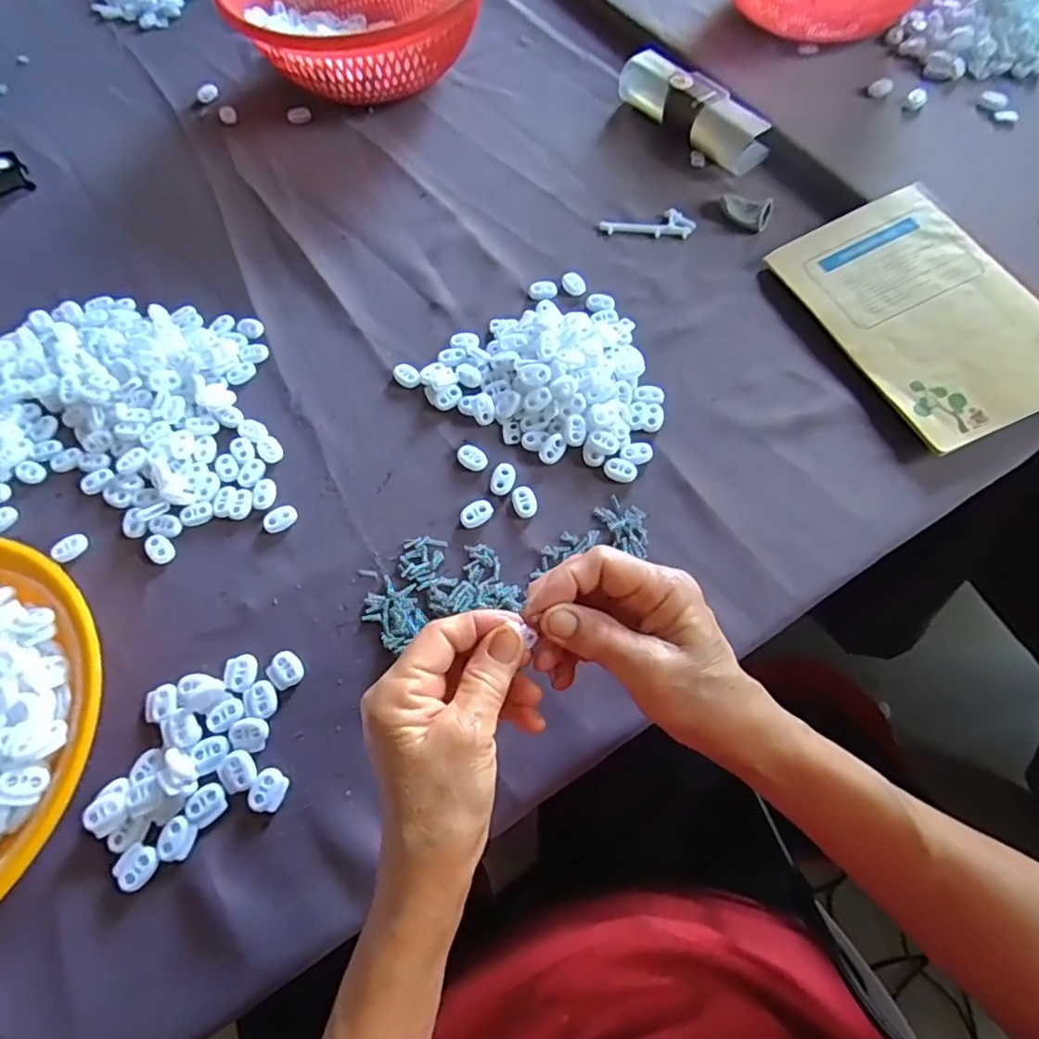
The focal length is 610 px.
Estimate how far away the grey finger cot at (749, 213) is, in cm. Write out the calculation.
Edge pixels: (719, 205), (773, 205)
Physical span ≈ 4.6 cm
Span in pixels = 773 - 719 = 54 px
Depth = focal length * physical span / span in pixels = 610 * 4.6 / 54 = 52.0 cm
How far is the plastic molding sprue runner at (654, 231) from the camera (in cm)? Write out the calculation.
Edge pixels: (598, 223), (695, 227)
Physical span ≈ 8.3 cm
Span in pixels = sqrt((695 - 598)^2 + (227 - 223)^2) = 97 px
Depth = focal length * physical span / span in pixels = 610 * 8.3 / 97 = 52.2 cm
